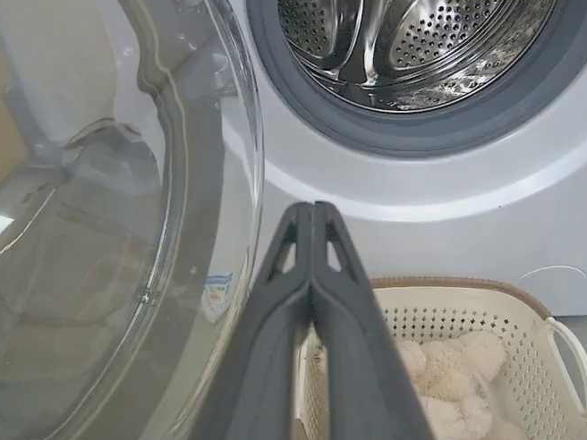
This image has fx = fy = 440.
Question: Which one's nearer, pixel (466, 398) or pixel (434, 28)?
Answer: Pixel (466, 398)

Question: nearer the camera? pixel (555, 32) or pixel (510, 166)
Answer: Pixel (555, 32)

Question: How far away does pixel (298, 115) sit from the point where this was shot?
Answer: 18.4 inches

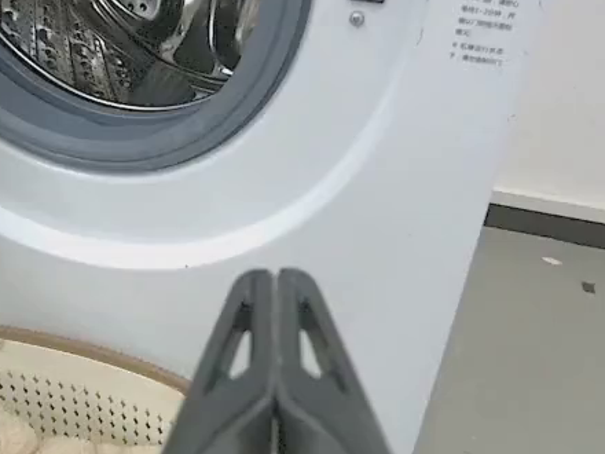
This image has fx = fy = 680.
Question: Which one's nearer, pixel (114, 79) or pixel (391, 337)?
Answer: Pixel (391, 337)

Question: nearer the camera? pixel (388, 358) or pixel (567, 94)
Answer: Pixel (388, 358)

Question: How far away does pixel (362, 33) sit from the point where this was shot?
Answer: 16.6 inches

